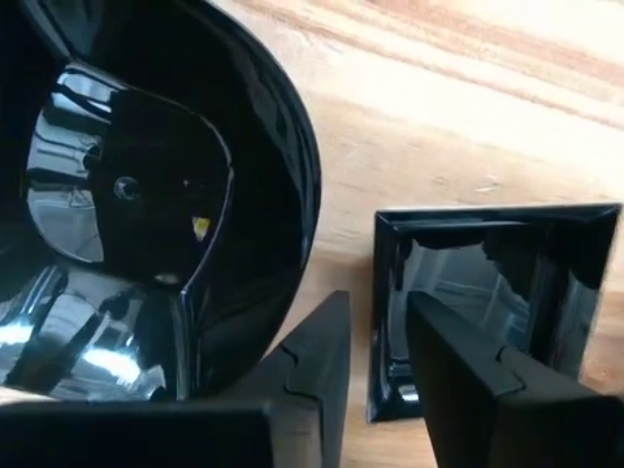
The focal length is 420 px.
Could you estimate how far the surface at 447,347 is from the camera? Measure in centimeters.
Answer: About 7.3cm from the camera.
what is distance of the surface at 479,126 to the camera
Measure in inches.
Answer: 4.2in from the camera.
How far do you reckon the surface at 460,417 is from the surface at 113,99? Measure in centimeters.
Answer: Around 9.4cm, point to point.
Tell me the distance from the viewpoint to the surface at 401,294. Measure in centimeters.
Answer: Approximately 12.0cm.
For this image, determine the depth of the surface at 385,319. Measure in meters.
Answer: Estimated at 0.121m.
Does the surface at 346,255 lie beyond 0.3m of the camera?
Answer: no
